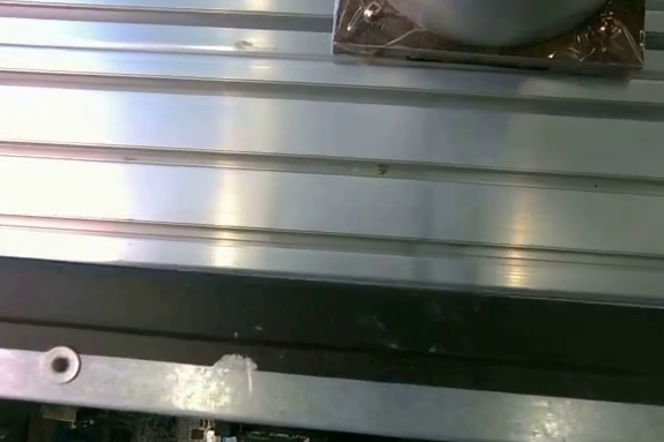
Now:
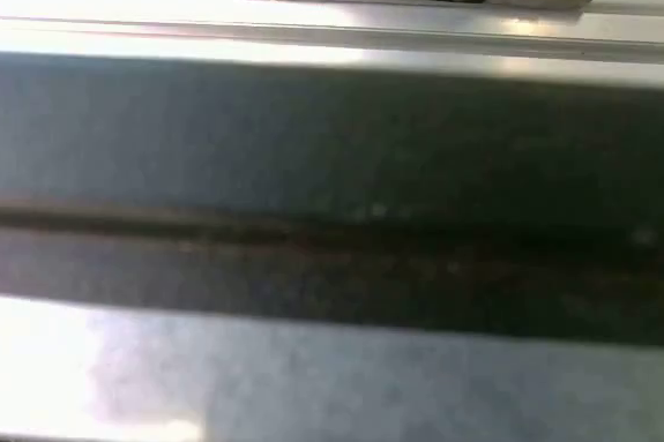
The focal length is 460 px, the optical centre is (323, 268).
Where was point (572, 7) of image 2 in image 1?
[622, 75]
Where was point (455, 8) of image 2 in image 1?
[522, 74]
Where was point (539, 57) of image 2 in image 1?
[594, 116]
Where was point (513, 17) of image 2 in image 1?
[571, 82]
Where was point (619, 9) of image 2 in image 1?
[661, 75]
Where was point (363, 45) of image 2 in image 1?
[443, 105]
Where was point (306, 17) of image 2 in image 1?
[394, 80]
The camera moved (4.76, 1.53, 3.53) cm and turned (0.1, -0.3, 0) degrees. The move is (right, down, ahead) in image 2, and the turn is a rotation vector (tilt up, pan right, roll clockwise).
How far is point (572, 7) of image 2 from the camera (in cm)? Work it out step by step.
Match in image 1: (622, 75)
Lens distortion: small
Without the rotation = (622, 75) rotated by (-0.1, 0.3, 0) degrees = (625, 75)
Disparity in y = 75 - 7 = 68 px
Pixels from centre = 75 - 268 = -193 px
Depth = (focal length * move down - pixels from centre * move ahead) / disparity = (460 * 1.53 - (-193) * 3.53) / 68 = (703.8 - (-681.29)) / 68 = 1385.09 / 68 = 20.4 cm
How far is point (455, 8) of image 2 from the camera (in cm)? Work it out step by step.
Match in image 1: (522, 74)
Lens distortion: small
Without the rotation = (522, 74) rotated by (-0.1, 0.3, 0) degrees = (525, 75)
Disparity in x = 525 - 455 = 70 px
Pixels from centre = 525 - 323 = 202 px
Depth = (focal length * move right - pixels from centre * move ahead) / disparity = (460 * 4.76 - 202 * 3.53) / 70 = (2189.6 - 713.06) / 70 = 1476.54 / 70 = 21.1 cm
